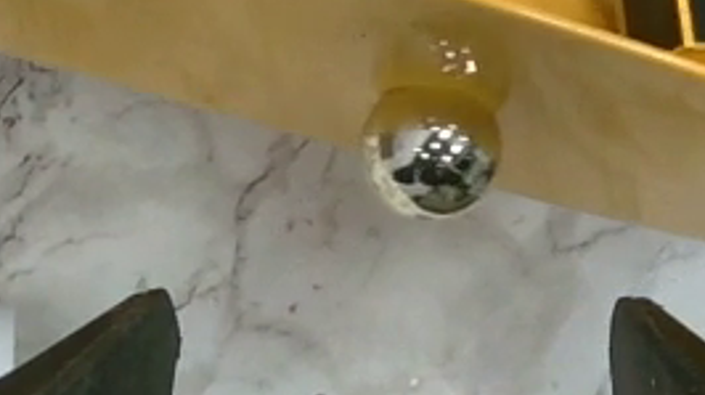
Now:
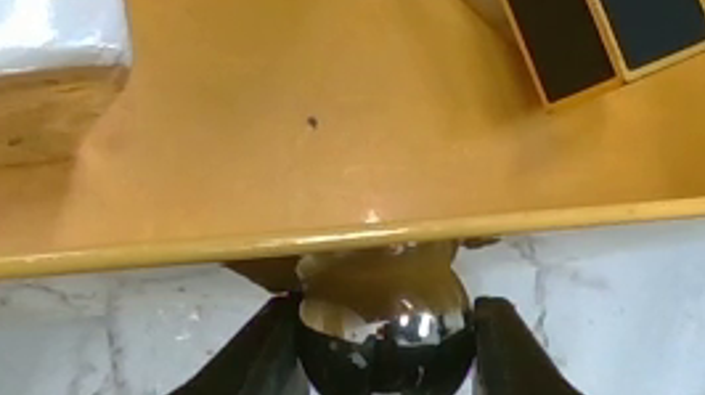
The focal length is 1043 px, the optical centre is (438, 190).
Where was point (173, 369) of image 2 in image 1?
[281, 288]
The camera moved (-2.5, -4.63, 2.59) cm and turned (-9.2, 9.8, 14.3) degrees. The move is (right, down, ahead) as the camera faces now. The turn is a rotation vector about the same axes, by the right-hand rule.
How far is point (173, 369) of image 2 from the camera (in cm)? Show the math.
In image 1: (281, 288)
Lens distortion: small
Without the rotation = (281, 288) rotated by (9.2, -9.8, -14.3) degrees = (104, 182)
Disparity in y = 182 - 369 = -187 px
Pixels from centre = 182 - 190 = -8 px
Depth = (focal length × move down - pixels from centre × move ahead) / disparity = (1043 × (-4.63) - (-8) × 2.59) / (-187) = (-4829.09 - (-20.72)) / (-187) = -4808.37 / (-187) = 25.7 cm
